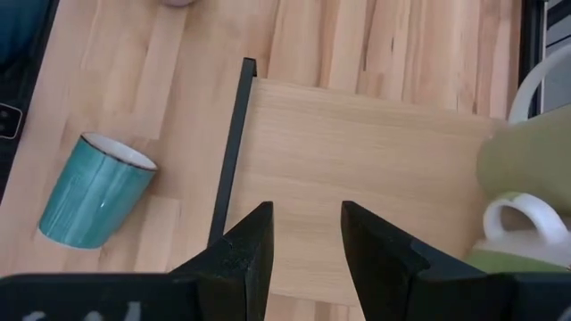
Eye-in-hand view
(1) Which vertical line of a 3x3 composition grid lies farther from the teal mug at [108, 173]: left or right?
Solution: right
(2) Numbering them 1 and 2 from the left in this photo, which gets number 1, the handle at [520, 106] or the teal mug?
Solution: the teal mug
